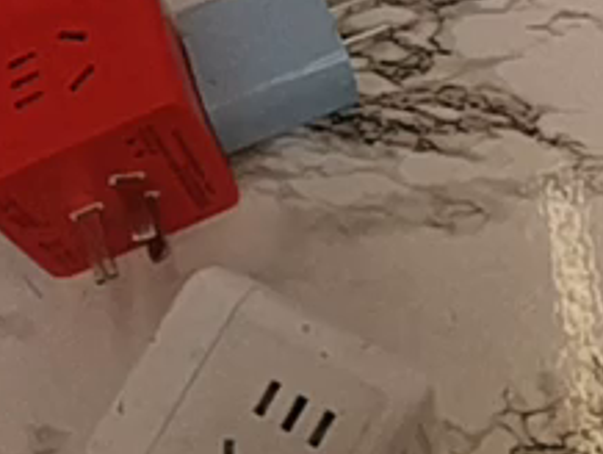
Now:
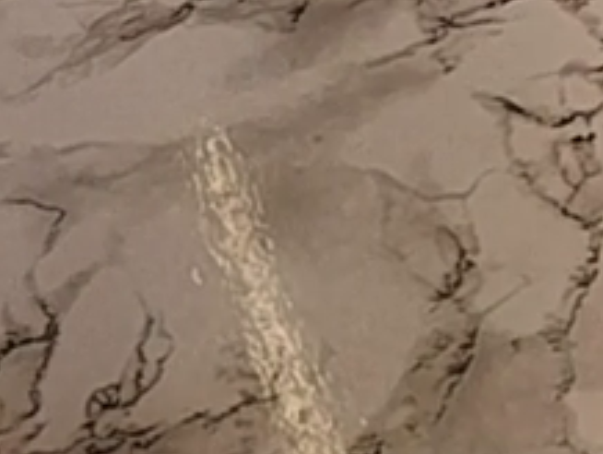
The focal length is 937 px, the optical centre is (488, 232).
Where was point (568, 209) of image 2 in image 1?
out of view
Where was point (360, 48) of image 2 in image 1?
out of view
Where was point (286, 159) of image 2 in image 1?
out of view
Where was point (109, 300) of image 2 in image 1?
out of view
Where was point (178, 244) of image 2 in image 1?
out of view
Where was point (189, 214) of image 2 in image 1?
out of view
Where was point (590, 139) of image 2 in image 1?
out of view
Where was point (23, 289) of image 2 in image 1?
out of view
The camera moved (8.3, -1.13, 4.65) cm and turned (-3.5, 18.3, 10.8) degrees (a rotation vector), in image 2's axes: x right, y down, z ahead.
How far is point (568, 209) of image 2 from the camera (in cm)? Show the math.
Match in image 1: out of view, so can't triangulate
Depth by eye ≈ 24.4 cm
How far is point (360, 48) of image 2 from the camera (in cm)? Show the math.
Match in image 1: out of view, so can't triangulate
Depth by eye ≈ 24.7 cm
